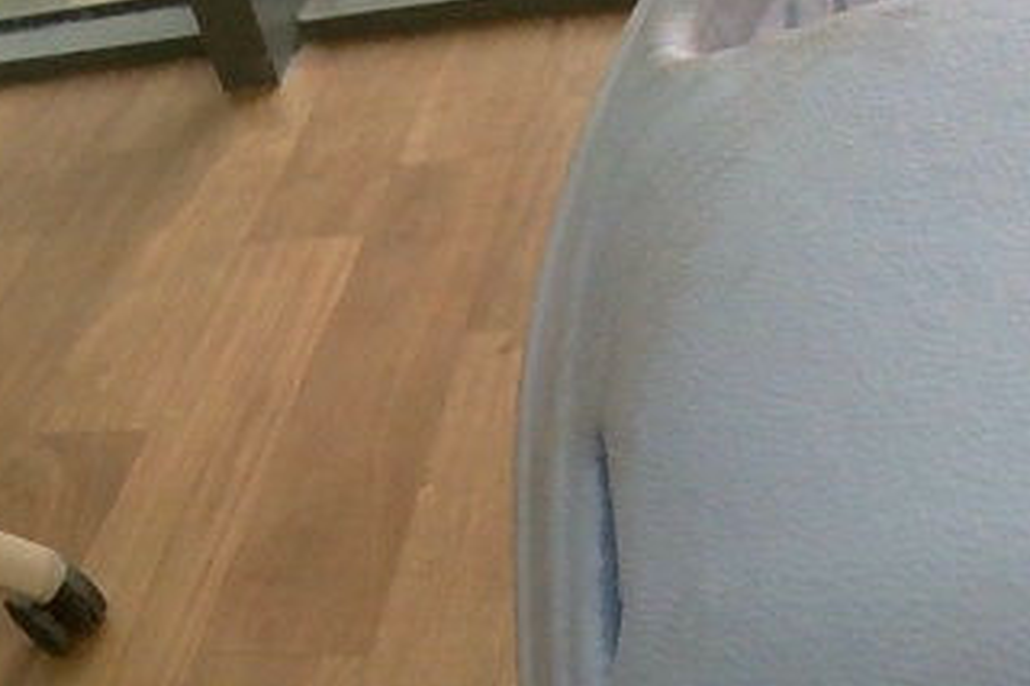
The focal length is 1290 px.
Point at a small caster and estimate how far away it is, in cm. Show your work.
Pixel: (62, 619)
Edges: (24, 634), (100, 593)
Span in the image = √((100 - 24)² + (634 - 593)²) = 86 px
True span ≈ 5.2 cm
Depth = focal length · true span / span in the image = 1290 · 5.2 / 86 = 78.0 cm
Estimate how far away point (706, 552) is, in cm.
7.7
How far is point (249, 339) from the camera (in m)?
0.99
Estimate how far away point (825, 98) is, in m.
0.09
